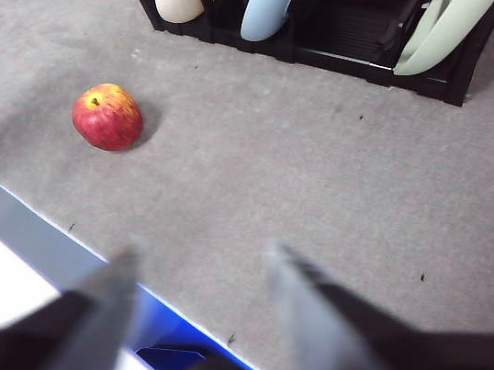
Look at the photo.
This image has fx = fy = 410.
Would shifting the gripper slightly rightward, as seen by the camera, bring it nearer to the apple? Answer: no
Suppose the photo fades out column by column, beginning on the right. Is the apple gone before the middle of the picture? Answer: no
